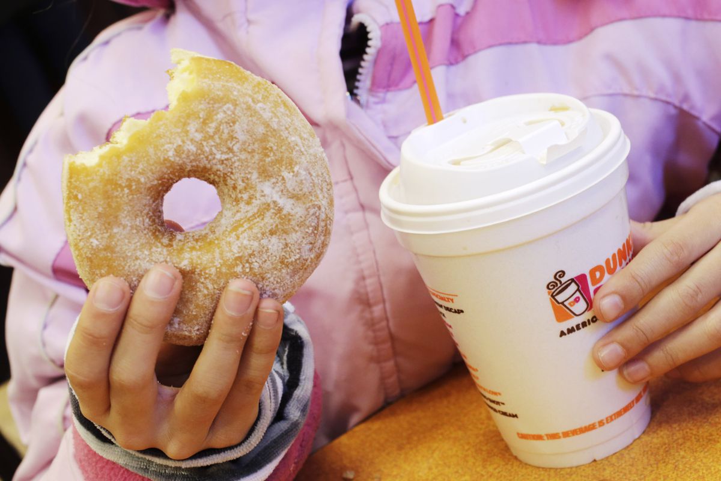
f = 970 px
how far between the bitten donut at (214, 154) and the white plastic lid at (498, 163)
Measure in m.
0.098
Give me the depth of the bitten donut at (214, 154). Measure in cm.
31.9
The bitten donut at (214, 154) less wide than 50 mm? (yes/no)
No.
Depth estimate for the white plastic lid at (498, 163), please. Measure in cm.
33.9
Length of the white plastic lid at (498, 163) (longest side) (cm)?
8.8
